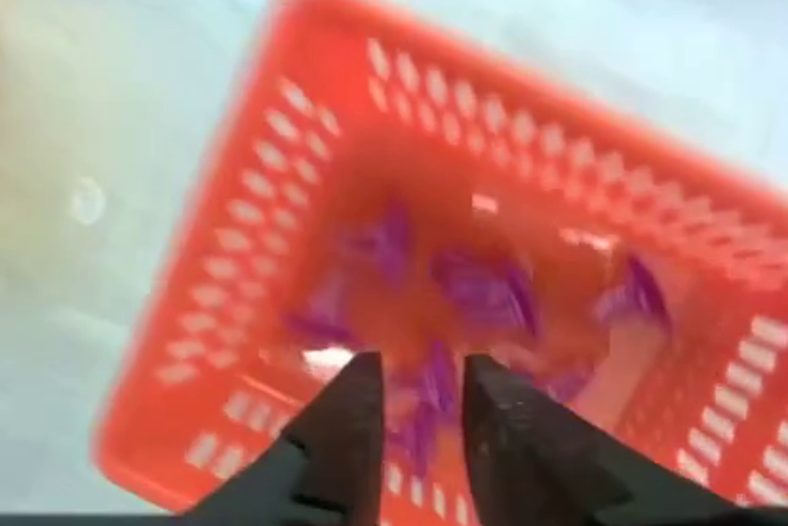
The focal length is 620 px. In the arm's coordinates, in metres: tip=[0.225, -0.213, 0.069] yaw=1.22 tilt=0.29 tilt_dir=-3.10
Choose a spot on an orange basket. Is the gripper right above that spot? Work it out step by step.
Orange basket: pixel (781, 401)
Going straight down, the gripper lands at: (441, 327)
Offset right in the image: about 0.085 m
Offset up in the image: about -0.013 m
Image right, in the arm's axes = (cos(yaw), sin(yaw)) = (cos(1.22), sin(1.22)) = (0.344, 0.939)
Image up, in the arm's axes = (-sin(yaw), cos(yaw)) = (-0.939, 0.344)
Move = offset right * image right + offset up * image up = 0.085 * (0.344, 0.939) + (-0.013) * (-0.939, 0.344) = (0.041, 0.075) m
New position = tip + move = (0.225, -0.213) + (0.041, 0.075) = (0.266, -0.138) m
Distance to move = sqrt(0.041^2 + 0.075^2) = 0.085 m
Lined up (within 0.02 m)? 0.085 >= 0.02, so no
